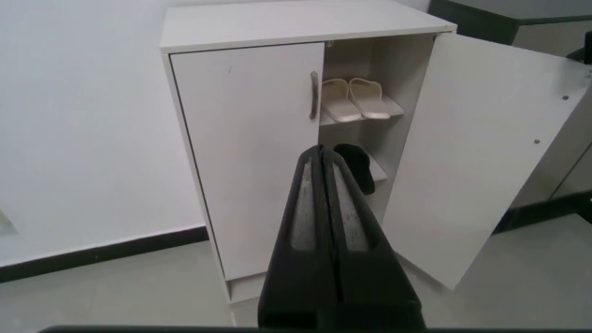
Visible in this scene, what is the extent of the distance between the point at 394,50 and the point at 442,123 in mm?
215

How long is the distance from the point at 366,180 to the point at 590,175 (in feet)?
3.085

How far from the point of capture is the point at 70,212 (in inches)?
33.77

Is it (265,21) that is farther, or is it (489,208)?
(489,208)

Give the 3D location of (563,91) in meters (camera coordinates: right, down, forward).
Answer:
(0.428, -0.120, 0.485)

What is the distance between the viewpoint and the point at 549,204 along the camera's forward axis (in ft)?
3.745

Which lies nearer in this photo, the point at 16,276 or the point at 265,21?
the point at 265,21

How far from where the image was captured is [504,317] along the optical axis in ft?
3.052

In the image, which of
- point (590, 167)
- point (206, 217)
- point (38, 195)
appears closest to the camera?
point (206, 217)

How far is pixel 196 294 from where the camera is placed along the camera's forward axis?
927 mm

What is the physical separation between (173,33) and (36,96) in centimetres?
43.0

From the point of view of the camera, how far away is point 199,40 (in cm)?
43.5

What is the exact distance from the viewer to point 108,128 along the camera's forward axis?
743mm

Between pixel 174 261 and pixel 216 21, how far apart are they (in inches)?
30.83

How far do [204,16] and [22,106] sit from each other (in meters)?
0.469

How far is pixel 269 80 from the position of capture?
1.616ft

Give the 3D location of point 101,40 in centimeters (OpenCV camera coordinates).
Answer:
(-40.5, -26.2, 63.4)

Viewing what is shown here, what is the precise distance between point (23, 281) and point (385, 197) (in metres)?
1.132

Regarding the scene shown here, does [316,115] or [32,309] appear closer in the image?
[316,115]

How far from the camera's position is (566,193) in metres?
1.137

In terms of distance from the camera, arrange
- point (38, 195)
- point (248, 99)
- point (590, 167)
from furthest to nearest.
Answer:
point (590, 167) > point (38, 195) > point (248, 99)

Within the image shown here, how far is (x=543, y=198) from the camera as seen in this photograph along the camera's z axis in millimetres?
1098

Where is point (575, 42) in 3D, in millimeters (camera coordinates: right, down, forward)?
(601, -266, 655)
